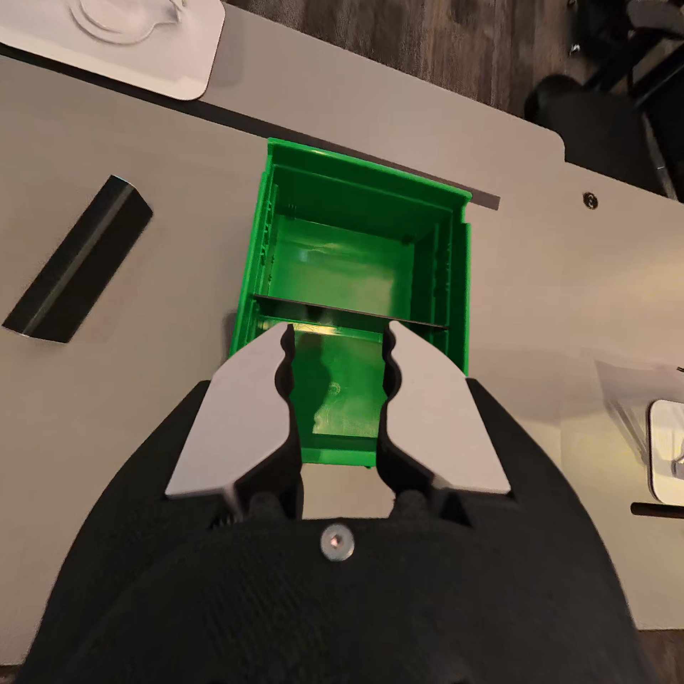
- please estimate depth for pixel 128,362
- The camera is 301 millimetres from pixel 128,362.
- How far back from the lens is pixel 581,433?
- It's roughly 454 millimetres from the lens.
- Tell me if pixel 677,580 is beyond 800 millimetres from the camera.
- no
- In this picture, how far from the camera is pixel 93,206?
- The camera is 268 millimetres from pixel 93,206.
- What's the range from the camera to pixel 260,408?
- I'd say 83 millimetres.
- Find the distance between pixel 547,67 and the camera.
- Its depth is about 1543 millimetres.
- How much distance separates the camera from pixel 491,61?
- I'd estimate 1463 millimetres.
- how far is it pixel 491,61 to pixel 547,67
- Estimated: 351 millimetres.
